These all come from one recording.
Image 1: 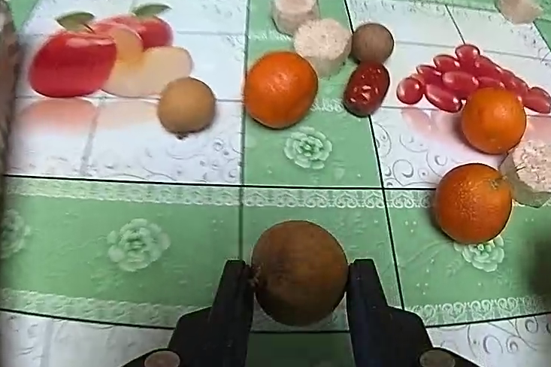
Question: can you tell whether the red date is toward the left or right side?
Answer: Right

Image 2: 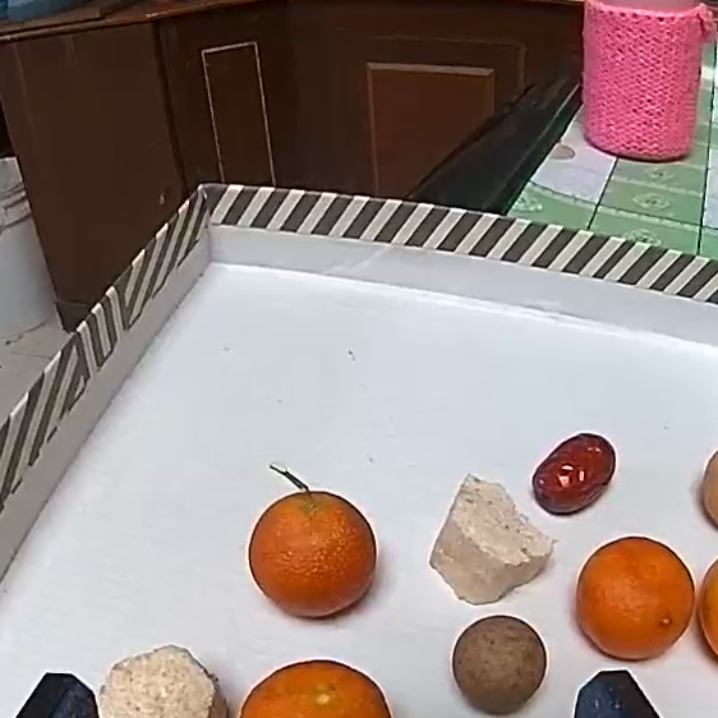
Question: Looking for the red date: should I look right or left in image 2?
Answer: Right

